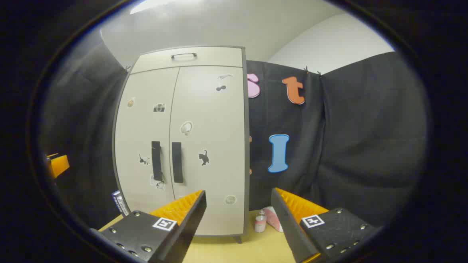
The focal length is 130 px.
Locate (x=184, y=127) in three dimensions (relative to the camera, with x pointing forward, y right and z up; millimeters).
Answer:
(413, -167, 17)

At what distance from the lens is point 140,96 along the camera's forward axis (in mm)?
395

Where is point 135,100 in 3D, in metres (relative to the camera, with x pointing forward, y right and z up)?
(0.388, -0.395, 0.150)

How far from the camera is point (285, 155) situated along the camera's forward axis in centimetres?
70.3

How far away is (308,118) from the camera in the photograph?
72.3 centimetres

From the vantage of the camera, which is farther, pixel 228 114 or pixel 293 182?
pixel 293 182

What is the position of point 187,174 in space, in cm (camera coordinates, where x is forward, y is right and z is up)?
(39.7, -16.1, -16.8)

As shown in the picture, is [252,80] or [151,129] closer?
[151,129]

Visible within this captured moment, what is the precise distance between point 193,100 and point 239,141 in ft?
0.757

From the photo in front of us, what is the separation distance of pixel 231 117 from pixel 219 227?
51.4 centimetres

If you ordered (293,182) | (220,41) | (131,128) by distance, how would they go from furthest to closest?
(220,41)
(293,182)
(131,128)

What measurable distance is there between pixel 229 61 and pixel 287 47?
4.536 feet

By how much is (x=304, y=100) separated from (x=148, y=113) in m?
0.891

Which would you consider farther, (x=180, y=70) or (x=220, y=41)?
(x=220, y=41)

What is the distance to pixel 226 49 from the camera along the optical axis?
465 mm

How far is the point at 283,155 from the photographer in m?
0.703

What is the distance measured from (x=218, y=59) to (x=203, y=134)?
35.9 cm

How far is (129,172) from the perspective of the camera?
37.1 centimetres

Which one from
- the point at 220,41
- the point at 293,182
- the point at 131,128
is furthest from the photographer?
the point at 220,41

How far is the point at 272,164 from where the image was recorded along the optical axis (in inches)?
27.28

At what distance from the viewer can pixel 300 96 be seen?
2.503 ft

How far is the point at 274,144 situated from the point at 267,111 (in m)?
0.228

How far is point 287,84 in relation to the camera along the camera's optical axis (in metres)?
0.768
